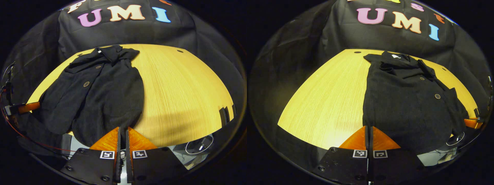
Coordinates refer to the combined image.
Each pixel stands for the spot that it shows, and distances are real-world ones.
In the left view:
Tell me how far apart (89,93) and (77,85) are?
0.234ft

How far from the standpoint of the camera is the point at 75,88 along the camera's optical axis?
0.23 m

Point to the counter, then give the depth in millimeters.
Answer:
[184,90], 195 millimeters

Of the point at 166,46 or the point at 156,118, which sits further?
the point at 166,46

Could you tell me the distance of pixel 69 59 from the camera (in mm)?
574

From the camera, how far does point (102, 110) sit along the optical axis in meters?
0.16

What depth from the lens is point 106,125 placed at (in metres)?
0.14

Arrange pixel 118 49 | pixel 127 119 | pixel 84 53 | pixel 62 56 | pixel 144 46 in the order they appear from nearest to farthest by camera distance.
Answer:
pixel 127 119 < pixel 118 49 < pixel 144 46 < pixel 84 53 < pixel 62 56

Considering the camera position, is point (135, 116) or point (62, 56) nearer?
point (135, 116)

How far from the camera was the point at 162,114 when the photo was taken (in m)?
0.15

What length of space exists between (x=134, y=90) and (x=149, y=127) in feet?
0.32

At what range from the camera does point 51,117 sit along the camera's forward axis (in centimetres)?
15.5

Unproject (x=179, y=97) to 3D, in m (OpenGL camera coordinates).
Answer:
(0.141, -0.011, -0.177)

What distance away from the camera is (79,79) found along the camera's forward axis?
0.26m

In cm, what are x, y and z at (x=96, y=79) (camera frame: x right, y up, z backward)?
(-7.7, 4.3, -23.5)

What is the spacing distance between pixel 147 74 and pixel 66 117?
0.27 m

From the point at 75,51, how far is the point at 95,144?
1.18 metres

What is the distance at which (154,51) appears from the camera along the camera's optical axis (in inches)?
17.34
